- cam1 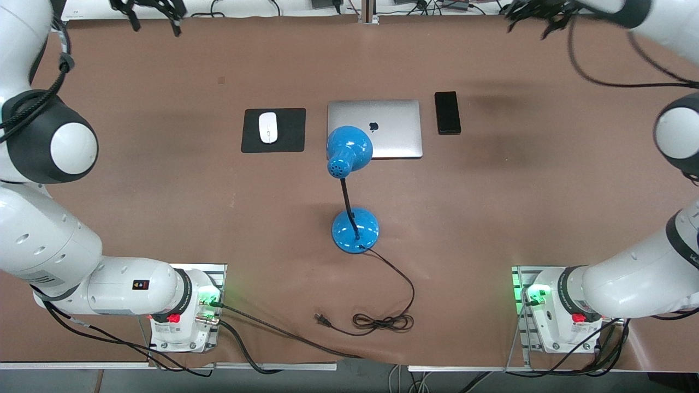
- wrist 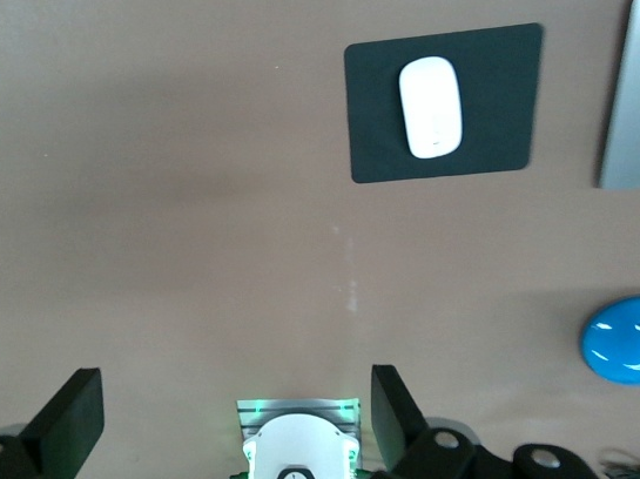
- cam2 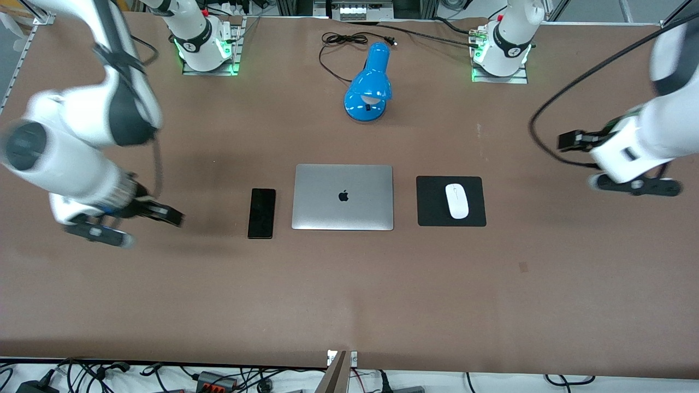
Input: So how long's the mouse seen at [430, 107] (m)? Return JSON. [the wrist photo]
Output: {"answer_m": 0.110}
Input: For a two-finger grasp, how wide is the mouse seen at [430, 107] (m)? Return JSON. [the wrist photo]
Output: {"answer_m": 0.061}
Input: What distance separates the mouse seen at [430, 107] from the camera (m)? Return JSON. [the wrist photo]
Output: {"answer_m": 0.498}
